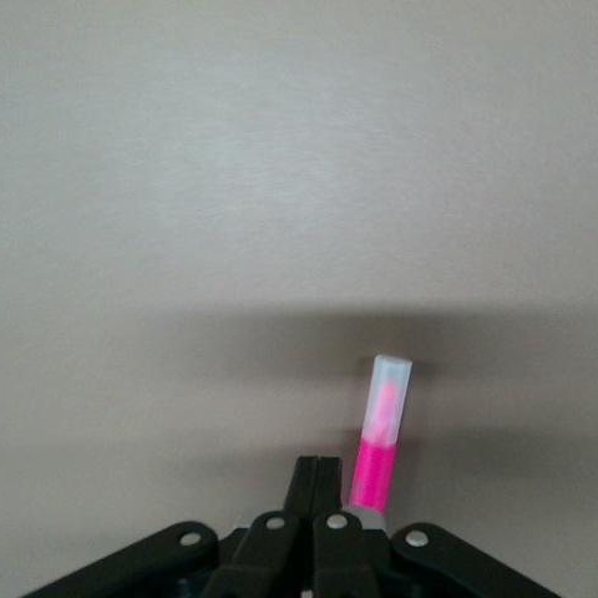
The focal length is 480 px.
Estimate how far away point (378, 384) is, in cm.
20.2
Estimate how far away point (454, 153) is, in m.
0.20
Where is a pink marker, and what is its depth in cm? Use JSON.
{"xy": [380, 436], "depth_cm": 20.1}
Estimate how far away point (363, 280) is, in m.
0.20
